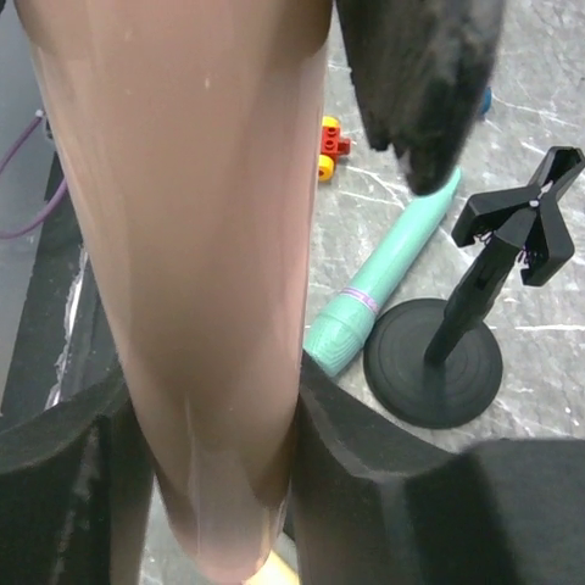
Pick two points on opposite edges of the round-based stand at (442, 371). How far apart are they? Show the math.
Actual size ≈ 10.6 cm
Edges: (372, 331), (492, 399)
Size in pixels = √((492 − 372)² + (399 − 331)²) = 138 px
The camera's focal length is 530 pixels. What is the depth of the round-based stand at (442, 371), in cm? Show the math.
Distance from the camera = focal length × actual size ÷ size in pixels = 530 × 10.6 ÷ 138 = 40.7 cm
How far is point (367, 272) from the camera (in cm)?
44.8
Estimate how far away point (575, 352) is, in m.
0.430
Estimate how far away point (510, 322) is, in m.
0.448
